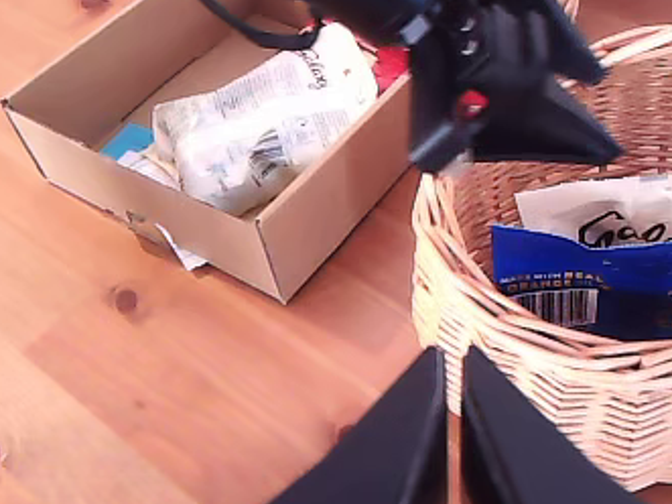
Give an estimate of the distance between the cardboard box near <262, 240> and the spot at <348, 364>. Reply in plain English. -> Roughly 78 mm.
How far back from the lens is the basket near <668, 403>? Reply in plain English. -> Its depth is about 323 mm.
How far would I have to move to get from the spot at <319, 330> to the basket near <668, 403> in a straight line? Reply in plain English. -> Looks like 217 mm.
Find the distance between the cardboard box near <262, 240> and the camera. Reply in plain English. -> About 467 mm.
